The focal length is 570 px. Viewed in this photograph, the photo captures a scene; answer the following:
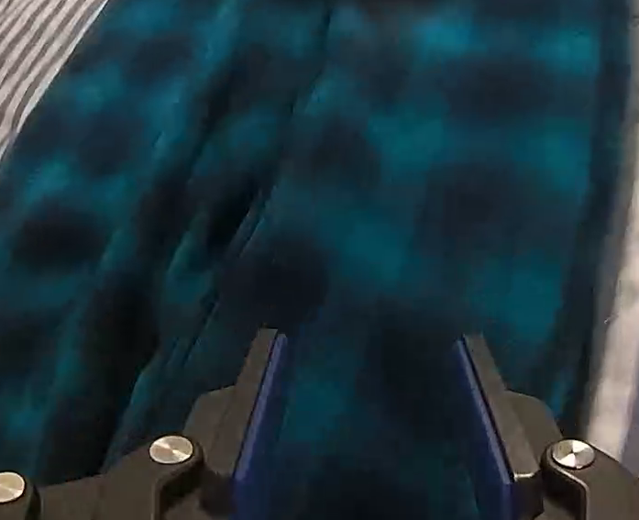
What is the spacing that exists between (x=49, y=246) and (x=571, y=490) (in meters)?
0.221

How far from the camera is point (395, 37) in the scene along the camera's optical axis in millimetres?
228

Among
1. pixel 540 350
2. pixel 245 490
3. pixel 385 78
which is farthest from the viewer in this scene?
pixel 385 78

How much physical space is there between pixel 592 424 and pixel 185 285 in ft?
0.508

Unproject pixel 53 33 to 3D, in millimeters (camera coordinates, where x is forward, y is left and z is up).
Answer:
(346, 193, 155)

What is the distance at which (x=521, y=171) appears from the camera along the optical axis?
7.61 inches

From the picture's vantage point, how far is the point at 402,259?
19.4 cm

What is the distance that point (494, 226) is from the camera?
19.0 centimetres

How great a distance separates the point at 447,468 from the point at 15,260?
7.85 inches

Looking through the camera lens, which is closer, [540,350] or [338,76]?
[540,350]

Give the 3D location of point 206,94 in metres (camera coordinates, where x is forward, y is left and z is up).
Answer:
(0.236, 0.050, 0.072)

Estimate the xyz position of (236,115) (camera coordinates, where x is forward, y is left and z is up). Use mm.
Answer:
(231, 36, 61)

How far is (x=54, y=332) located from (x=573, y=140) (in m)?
0.218

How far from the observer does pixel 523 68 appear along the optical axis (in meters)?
0.204

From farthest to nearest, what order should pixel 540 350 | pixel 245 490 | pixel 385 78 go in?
pixel 385 78, pixel 540 350, pixel 245 490

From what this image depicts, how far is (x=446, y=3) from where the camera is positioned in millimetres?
224

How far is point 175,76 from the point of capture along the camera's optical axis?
0.810 feet

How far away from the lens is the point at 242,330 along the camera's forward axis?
0.199 meters

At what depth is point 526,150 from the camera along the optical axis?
0.640 ft

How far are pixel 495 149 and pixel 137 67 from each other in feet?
0.579

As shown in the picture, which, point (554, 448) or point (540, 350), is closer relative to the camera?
point (554, 448)

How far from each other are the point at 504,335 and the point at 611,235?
0.199 feet
